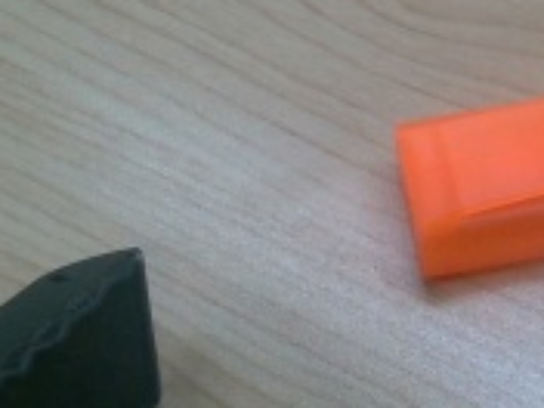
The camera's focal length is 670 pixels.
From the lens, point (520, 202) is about 8.9 cm away.
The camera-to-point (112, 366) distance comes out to 7.9 cm.
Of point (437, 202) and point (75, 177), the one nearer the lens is point (437, 202).
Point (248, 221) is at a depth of 11.2 cm.
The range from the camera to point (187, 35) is 13.4 cm.
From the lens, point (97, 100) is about 13.0 cm away.
